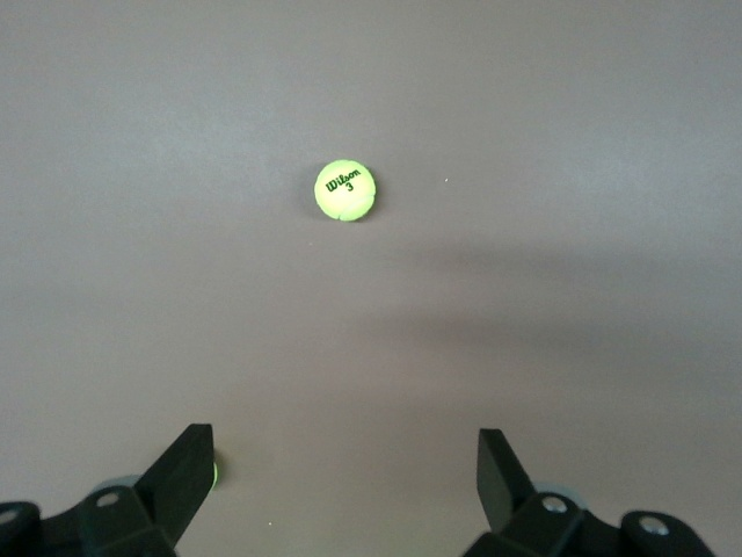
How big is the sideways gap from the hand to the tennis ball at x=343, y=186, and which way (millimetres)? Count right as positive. -24
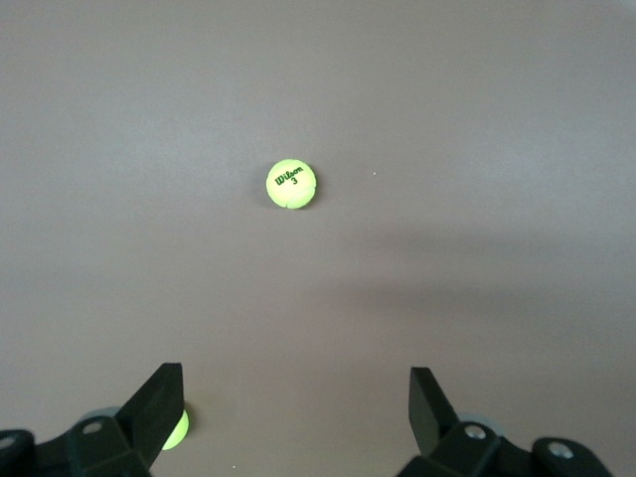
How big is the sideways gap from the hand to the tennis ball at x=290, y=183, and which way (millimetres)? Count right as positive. -31
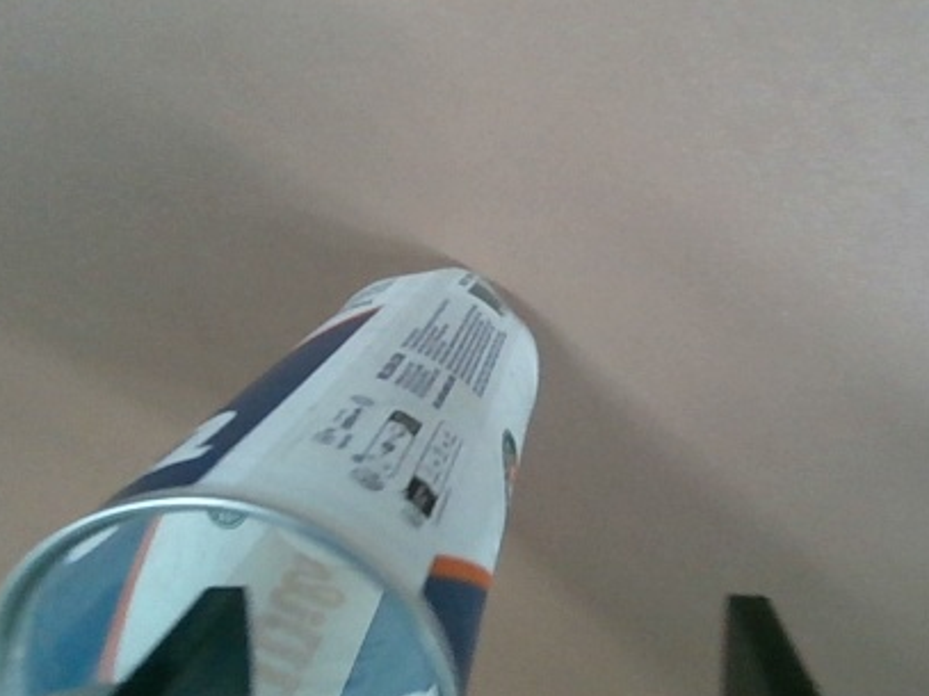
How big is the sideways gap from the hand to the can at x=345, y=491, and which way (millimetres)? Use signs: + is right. -23
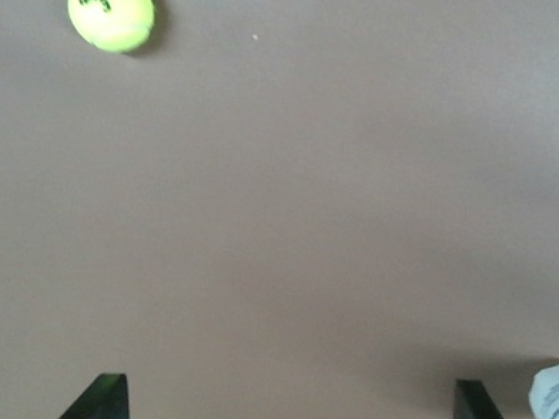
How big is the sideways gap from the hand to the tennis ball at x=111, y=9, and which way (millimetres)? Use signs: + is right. -166
